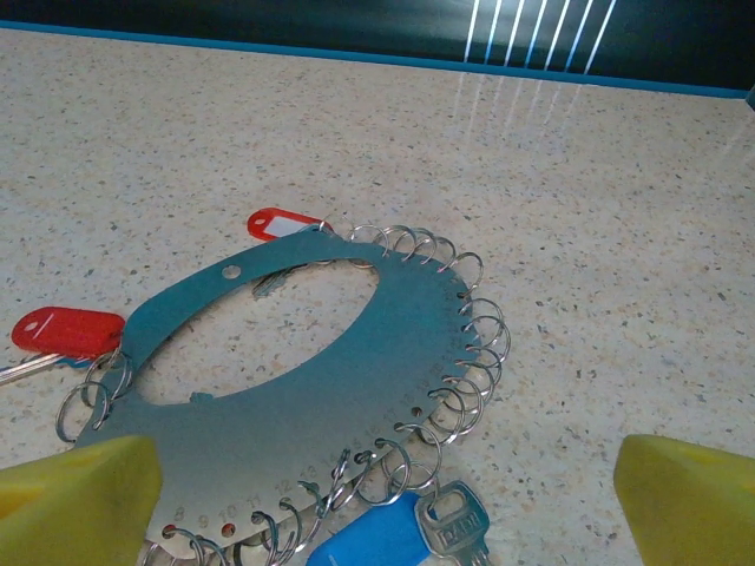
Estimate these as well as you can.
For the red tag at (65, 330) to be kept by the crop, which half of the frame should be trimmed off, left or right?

right

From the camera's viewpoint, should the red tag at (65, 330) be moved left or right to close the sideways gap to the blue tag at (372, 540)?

right

